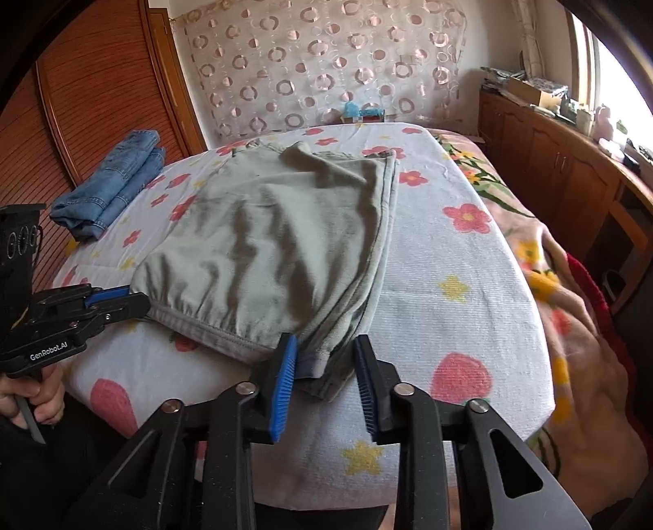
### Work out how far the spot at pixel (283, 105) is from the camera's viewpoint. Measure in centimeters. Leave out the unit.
172.1

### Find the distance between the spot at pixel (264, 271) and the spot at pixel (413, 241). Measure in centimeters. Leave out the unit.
10.5

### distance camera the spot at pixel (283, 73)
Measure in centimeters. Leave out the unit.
150.9

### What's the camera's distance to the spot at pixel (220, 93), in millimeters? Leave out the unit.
1618

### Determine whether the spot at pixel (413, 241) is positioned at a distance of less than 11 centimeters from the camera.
no

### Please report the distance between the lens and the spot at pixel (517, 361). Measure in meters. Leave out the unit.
0.106

